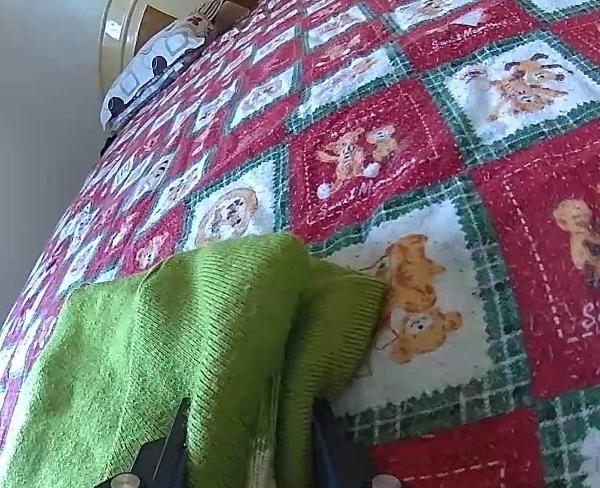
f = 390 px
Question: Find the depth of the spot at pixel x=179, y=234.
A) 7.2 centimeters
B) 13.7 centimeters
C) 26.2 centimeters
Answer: C

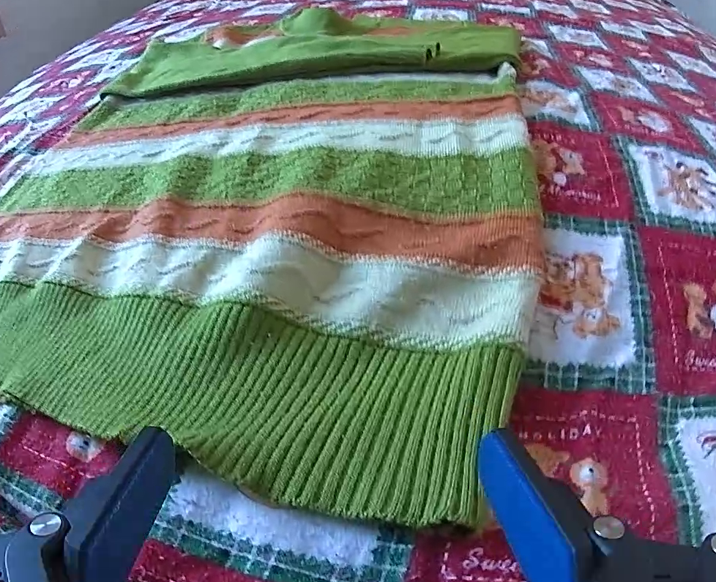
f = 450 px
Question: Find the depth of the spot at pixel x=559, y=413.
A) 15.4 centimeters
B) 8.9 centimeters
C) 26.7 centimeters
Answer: A

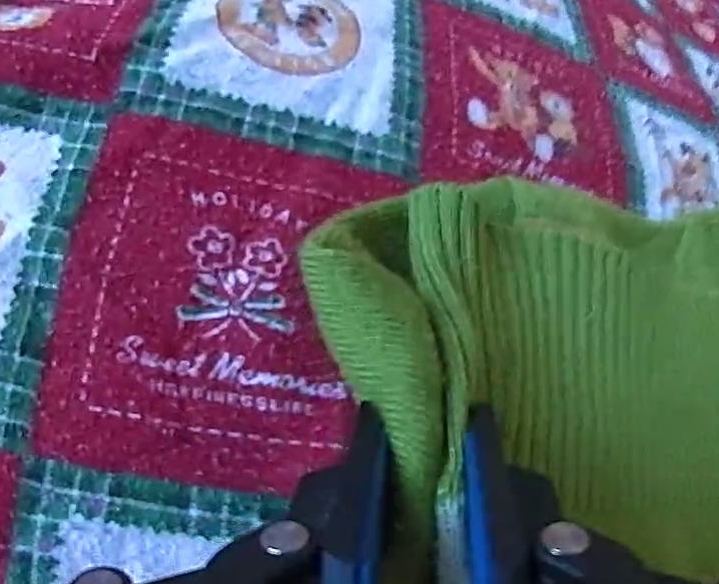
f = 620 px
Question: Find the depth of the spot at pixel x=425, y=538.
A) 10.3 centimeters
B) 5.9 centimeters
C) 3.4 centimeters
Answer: A

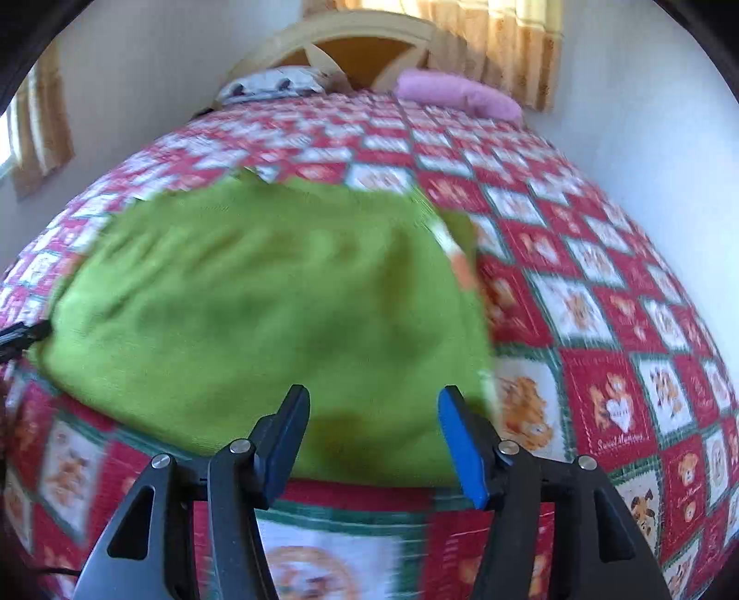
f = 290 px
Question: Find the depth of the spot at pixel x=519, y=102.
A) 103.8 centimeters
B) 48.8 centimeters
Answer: A

